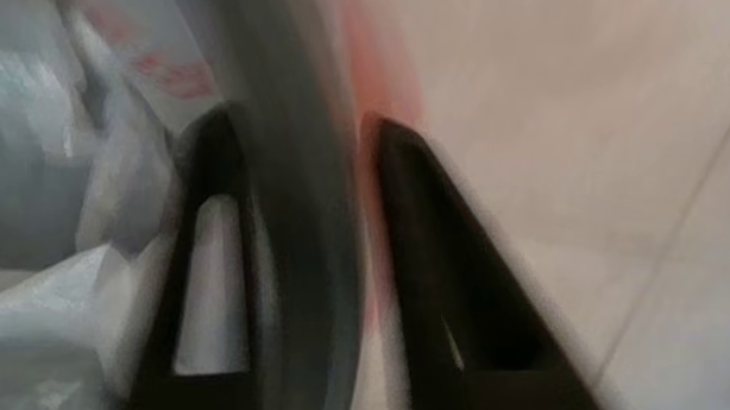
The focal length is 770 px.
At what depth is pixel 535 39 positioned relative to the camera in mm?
385

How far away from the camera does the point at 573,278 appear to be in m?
0.467

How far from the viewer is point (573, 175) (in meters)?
0.430

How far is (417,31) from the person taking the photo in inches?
14.87

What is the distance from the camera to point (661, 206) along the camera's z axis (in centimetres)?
44.5

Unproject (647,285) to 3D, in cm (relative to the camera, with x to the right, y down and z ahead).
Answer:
(16.1, 4.6, 47.4)

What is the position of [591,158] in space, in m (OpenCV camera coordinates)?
(0.117, -0.025, 0.425)

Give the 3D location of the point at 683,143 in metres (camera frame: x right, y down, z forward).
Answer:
(0.163, -0.033, 0.424)

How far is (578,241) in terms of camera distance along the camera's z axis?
0.454m

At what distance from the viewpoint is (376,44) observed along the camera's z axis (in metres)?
0.381

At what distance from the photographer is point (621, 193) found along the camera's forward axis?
0.438m

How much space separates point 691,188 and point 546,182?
0.078m

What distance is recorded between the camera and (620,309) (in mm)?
483

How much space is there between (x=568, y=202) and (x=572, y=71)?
78 millimetres
